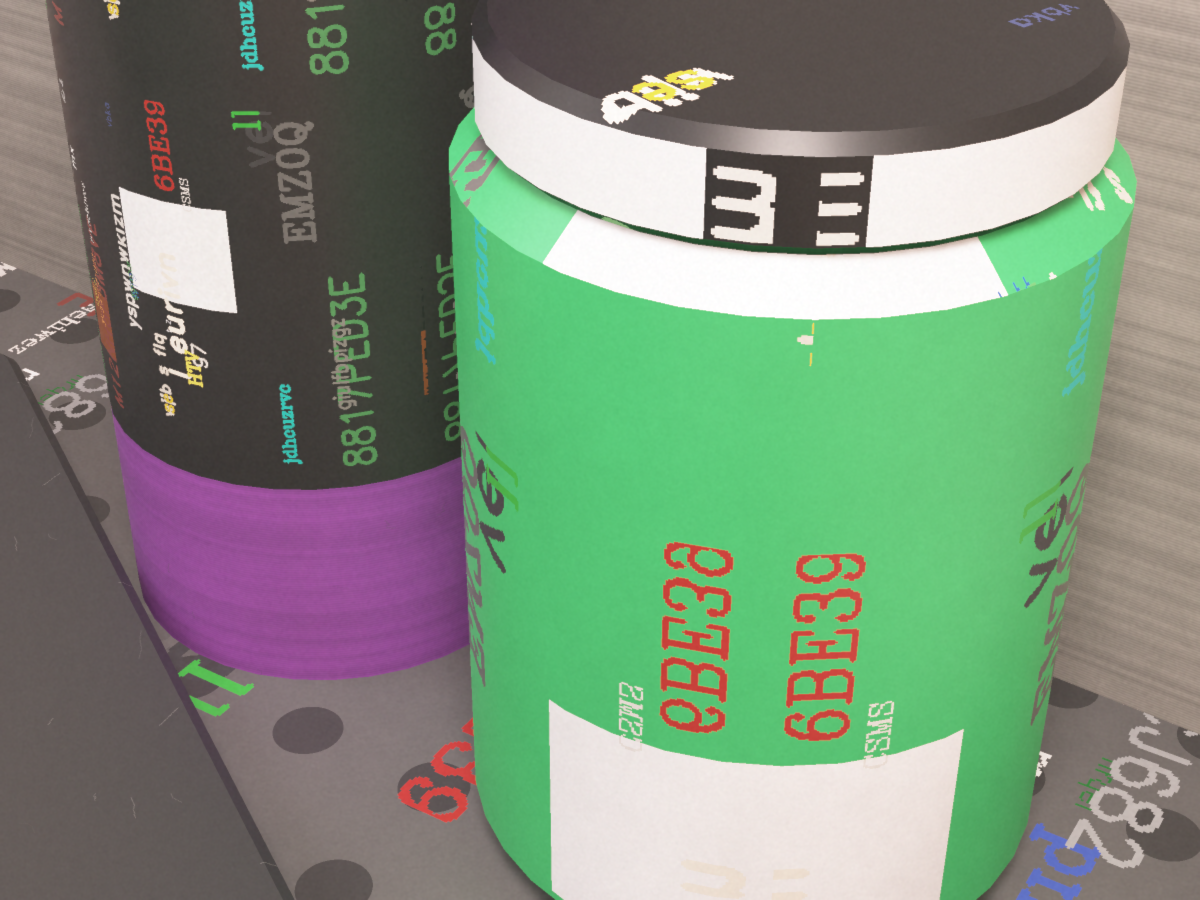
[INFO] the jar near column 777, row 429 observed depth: 22.1cm
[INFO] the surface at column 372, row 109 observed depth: 27.7cm
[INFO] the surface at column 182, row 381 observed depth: 30.3cm
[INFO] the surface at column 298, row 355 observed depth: 29.6cm
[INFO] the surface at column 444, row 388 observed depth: 30.8cm
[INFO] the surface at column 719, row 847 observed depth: 25.9cm
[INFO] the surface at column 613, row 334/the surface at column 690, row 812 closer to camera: the surface at column 613, row 334
